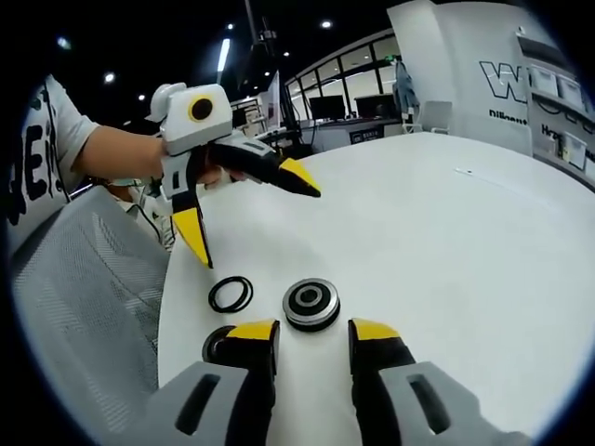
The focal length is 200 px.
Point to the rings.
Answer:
(231, 294)

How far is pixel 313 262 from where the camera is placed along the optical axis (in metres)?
0.200

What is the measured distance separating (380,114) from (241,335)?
2658mm

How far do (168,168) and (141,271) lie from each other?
0.532 feet

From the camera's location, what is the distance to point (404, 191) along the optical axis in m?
0.293

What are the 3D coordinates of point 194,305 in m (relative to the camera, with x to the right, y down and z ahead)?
(-0.121, 0.083, 0.176)

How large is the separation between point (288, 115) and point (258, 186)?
1.486 ft

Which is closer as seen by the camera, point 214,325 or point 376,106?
point 214,325

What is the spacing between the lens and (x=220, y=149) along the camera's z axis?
0.188 metres

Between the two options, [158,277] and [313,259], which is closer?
[313,259]

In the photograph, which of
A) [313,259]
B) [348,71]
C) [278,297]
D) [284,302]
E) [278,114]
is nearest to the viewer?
[284,302]

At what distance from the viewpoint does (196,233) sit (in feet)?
0.433

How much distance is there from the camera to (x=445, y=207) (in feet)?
0.747

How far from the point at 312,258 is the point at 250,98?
5254 millimetres

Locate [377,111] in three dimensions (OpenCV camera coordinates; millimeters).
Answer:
(908, -1498, 2078)

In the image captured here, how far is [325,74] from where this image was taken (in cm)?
341.4

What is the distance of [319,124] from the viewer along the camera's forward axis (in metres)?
2.425

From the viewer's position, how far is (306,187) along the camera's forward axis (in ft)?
0.612
